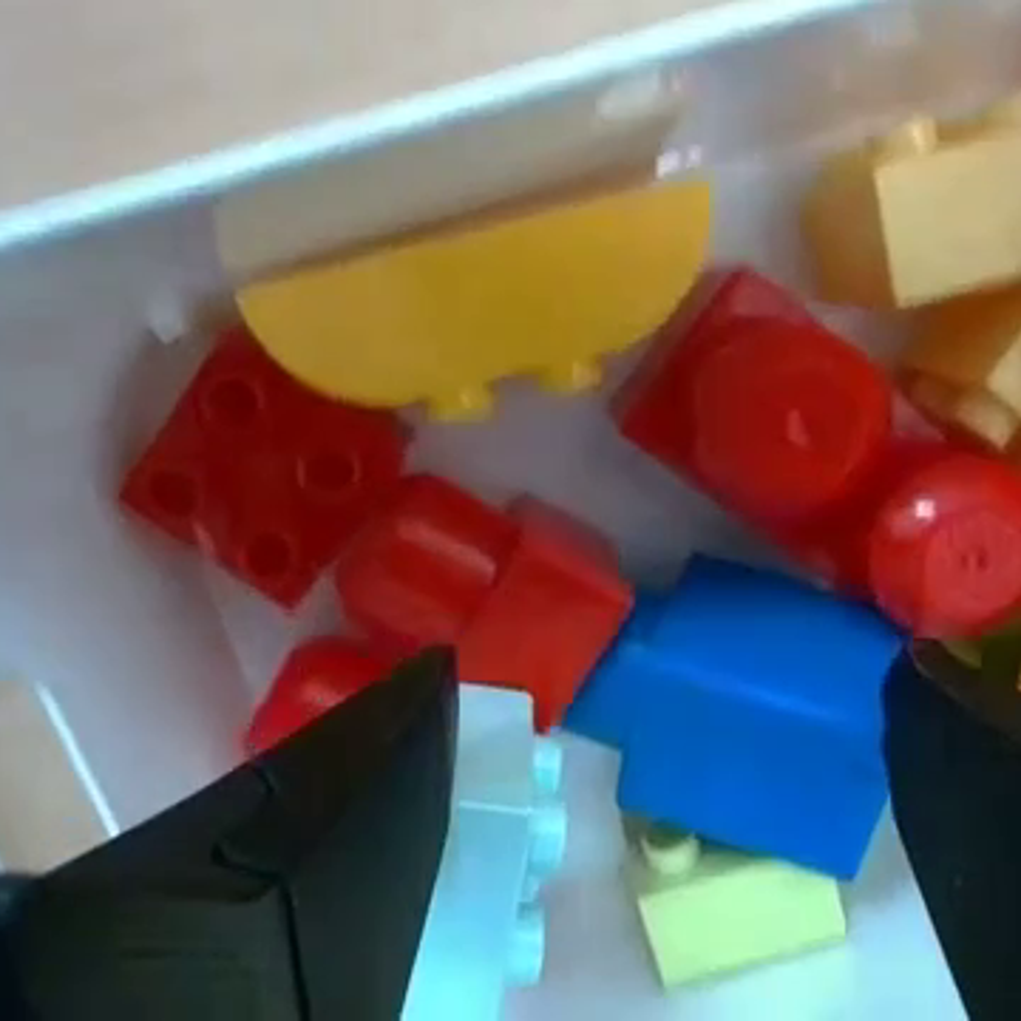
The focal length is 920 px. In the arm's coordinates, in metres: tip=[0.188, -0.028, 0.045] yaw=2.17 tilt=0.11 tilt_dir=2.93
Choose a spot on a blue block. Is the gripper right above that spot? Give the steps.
Blue block: pixel (755, 707)
Where the gripper would land: (638, 606)
Offset right in the image ≈ 0.015 m
Offset up in the image ≈ -0.012 m
Image right, in the arm's axes = (cos(yaw), sin(yaw)) = (cos(2.17), sin(2.17)) = (-0.564, 0.826)
Image up, in the arm's axes = (-sin(yaw), cos(yaw)) = (-0.826, -0.564)
Move = offset right × image right + offset up × image up = 0.015 × (-0.564, 0.826) + (-0.012) × (-0.826, -0.564) = (0.001, 0.019) m
New position = tip + move = (0.188, -0.028) + (0.001, 0.019) = (0.189, -0.009) m
Distance to move = √(0.001² + 0.019²) = 0.019 m
Lined up (within 0.02 m)? 0.019 < 0.02, so yes
